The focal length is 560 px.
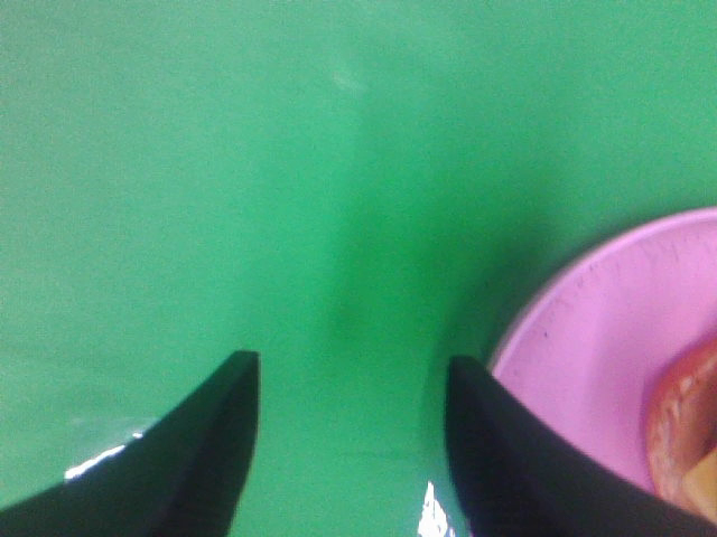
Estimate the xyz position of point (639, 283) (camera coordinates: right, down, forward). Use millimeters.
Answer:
(112, 14, 226)

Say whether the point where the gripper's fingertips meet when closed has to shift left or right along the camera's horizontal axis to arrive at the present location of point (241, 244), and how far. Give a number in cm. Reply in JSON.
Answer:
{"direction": "left", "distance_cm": 4.5}

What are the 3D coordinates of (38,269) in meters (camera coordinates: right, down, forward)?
(-0.119, 0.008, 0.210)

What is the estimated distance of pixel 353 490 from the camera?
22.4 cm

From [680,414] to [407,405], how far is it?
0.342 ft

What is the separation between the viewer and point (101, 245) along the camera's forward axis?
0.692 feet

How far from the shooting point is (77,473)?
216mm

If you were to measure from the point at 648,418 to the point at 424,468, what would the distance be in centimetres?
9.0

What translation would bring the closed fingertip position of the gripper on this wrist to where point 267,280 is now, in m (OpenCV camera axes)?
(-0.036, -0.019, 0.096)

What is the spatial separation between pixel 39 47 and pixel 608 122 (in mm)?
215

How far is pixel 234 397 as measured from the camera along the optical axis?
95 millimetres

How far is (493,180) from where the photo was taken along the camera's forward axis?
8.68 inches

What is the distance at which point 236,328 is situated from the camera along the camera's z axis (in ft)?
0.71

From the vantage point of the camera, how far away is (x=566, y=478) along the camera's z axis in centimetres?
7.5

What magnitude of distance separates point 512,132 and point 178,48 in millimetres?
130

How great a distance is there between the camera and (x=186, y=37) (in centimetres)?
20.8

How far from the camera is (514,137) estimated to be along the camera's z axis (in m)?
0.22

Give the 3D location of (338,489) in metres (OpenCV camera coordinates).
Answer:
(-0.008, 0.096, 0.224)

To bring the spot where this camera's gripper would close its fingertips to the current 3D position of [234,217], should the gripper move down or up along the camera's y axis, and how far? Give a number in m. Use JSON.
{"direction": "up", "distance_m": 0.043}

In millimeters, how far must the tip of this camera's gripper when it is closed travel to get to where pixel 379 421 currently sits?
110

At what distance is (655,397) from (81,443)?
0.23 meters

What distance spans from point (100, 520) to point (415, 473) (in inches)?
7.22
